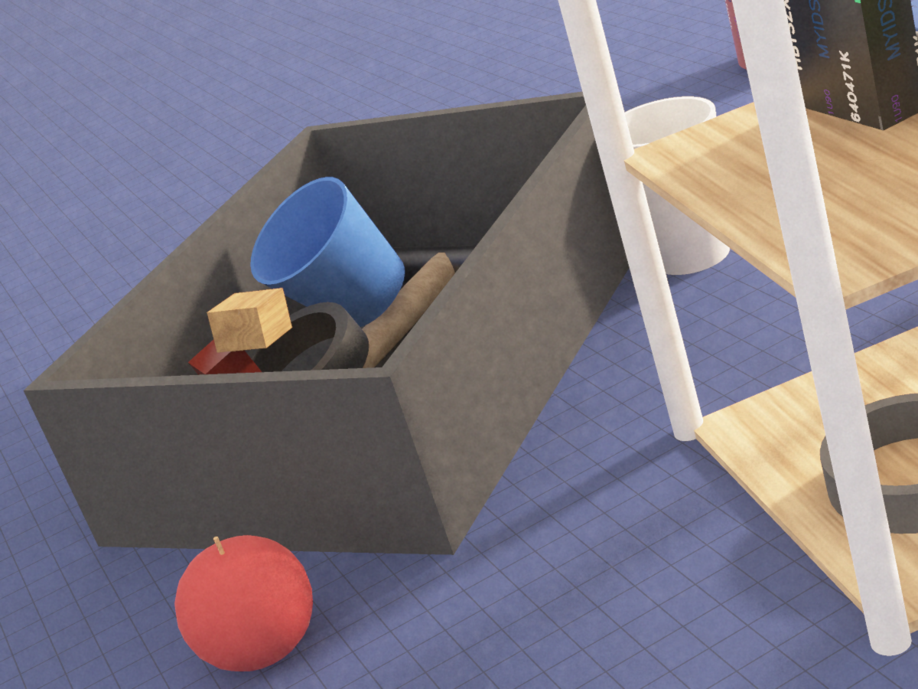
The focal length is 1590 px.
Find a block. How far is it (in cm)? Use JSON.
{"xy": [249, 320], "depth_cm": 99.3}
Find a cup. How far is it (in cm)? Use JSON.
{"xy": [342, 262], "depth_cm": 108.2}
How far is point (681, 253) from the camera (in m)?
1.106
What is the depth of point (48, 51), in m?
2.294
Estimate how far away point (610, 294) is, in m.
1.117
